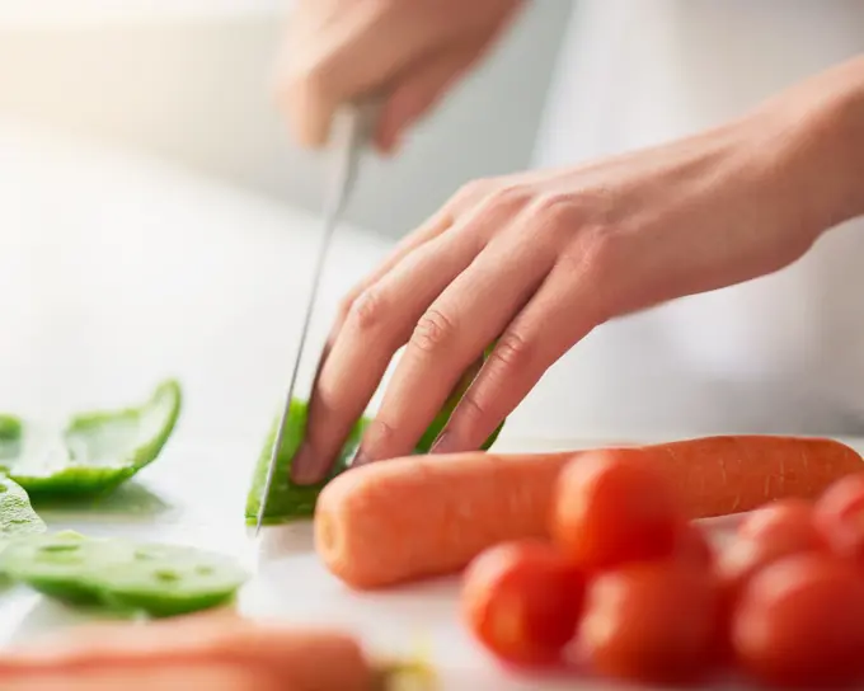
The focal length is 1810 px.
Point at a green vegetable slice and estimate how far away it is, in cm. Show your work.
Pixel: (306, 494)
Edges: (248, 494), (489, 349)
Apparent span = √((489 − 248)² + (494 − 349)²) = 281 px
Real span ≈ 8.3 cm
Depth = focal length × real span ÷ apparent span = 1810 × 8.3 ÷ 281 = 53.5 cm
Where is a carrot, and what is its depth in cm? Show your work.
Pixel: (521, 493)
Edges: (315, 531), (857, 455)
Apparent span = √((857 − 315)² + (531 − 455)²) = 547 px
Real span ≈ 14.7 cm
Depth = focal length × real span ÷ apparent span = 1810 × 14.7 ÷ 547 = 48.6 cm
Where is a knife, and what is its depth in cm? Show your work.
Pixel: (336, 203)
Edges: (256, 535), (358, 104)
Apparent span = √((358 − 256)² + (535 − 104)²) = 443 px
Real span ≈ 14.9 cm
Depth = focal length × real span ÷ apparent span = 1810 × 14.9 ÷ 443 = 60.9 cm
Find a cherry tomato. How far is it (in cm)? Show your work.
Pixel: (652, 623)
Edges: (580, 630), (718, 616)
Apparent span = √((718 − 580)² + (630 − 616)²) = 139 px
Real span ≈ 3.0 cm
Depth = focal length × real span ÷ apparent span = 1810 × 3.0 ÷ 139 = 39.1 cm
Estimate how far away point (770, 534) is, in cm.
40.9
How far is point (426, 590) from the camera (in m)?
0.470
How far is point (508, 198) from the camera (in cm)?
53.7
